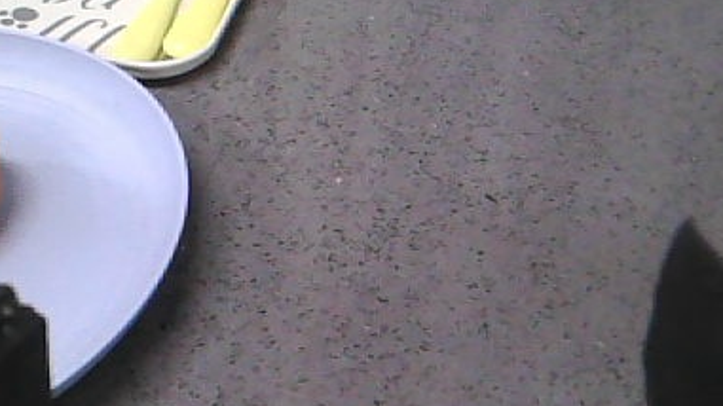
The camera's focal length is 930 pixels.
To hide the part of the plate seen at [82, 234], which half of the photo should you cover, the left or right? left
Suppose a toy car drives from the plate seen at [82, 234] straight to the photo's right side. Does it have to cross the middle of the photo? yes
